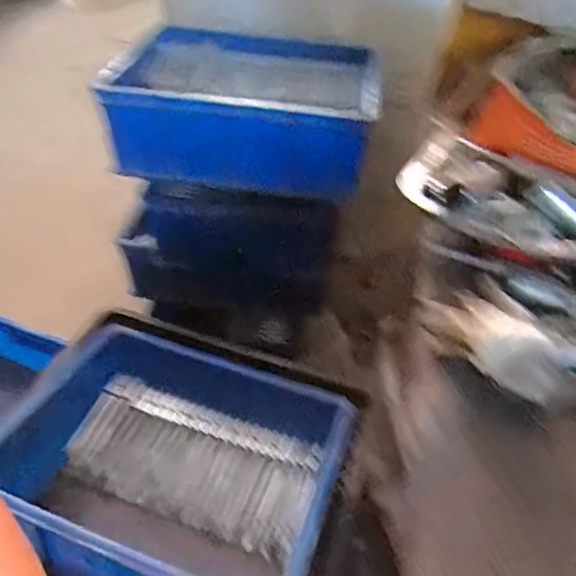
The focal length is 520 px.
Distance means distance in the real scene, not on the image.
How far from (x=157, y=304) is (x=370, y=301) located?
472 millimetres

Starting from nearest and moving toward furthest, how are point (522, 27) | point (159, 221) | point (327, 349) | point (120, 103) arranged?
point (522, 27)
point (120, 103)
point (159, 221)
point (327, 349)

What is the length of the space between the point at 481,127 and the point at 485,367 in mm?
254

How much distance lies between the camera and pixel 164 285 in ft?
3.305

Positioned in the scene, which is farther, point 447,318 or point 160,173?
point 160,173

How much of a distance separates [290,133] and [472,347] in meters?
0.486

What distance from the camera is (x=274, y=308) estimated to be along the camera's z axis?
3.741 ft

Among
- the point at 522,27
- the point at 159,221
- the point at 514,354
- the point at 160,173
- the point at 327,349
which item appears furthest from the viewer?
the point at 327,349

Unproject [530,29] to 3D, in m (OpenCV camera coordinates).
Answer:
(0.240, -0.256, 0.512)

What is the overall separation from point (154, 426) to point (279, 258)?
0.466m

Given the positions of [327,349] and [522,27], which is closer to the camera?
[522,27]

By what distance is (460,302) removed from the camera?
39.4 cm

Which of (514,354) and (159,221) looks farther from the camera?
(159,221)

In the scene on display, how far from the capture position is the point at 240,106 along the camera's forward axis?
2.375 feet

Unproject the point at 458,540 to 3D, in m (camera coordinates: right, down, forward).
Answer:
(0.100, 0.148, 0.303)

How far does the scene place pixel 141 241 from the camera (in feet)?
3.104

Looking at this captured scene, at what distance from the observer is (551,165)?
44.9 cm

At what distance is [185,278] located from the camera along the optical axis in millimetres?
1004

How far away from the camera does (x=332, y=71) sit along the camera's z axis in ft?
2.892

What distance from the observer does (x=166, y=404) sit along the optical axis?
0.662 meters

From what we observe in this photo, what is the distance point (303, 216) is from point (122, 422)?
46.7cm

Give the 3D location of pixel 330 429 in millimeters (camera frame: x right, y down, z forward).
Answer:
(49, 163, 595)

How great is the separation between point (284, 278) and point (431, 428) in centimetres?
73.2
